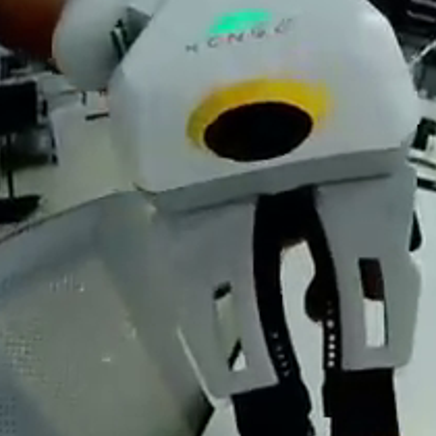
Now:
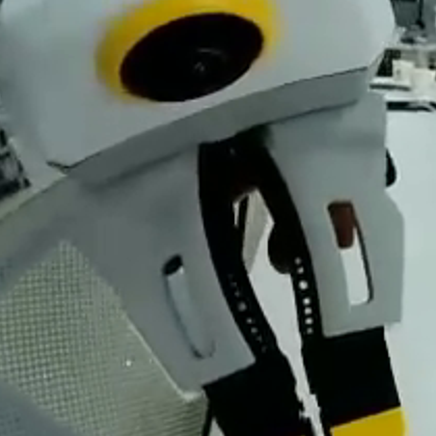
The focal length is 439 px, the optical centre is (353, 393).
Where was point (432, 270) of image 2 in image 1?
[421, 353]
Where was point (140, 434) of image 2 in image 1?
out of view
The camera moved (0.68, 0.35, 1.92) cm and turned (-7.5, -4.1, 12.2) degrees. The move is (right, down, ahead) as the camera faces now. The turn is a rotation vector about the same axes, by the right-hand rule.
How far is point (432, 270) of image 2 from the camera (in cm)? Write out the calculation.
Same point in image 1: (421, 353)
Lens distortion: too large to triangulate
Depth by eye ≈ 37.0 cm
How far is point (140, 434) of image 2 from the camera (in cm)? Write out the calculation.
Same point in image 1: out of view, so can't triangulate
Depth by eye ≈ 22.9 cm
